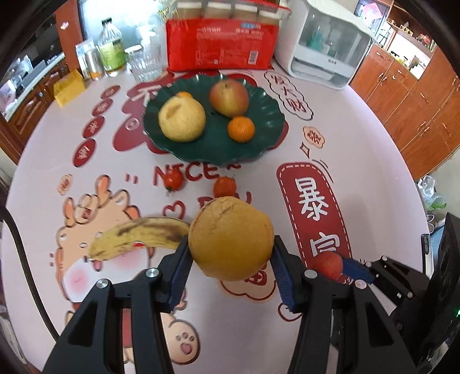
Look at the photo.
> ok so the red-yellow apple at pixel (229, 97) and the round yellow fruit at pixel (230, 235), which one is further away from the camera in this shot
the red-yellow apple
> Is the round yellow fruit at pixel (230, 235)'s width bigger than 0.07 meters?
no
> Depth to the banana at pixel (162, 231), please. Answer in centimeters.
16.9 centimeters
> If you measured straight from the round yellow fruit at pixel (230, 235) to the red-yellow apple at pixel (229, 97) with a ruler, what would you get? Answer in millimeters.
224 millimeters
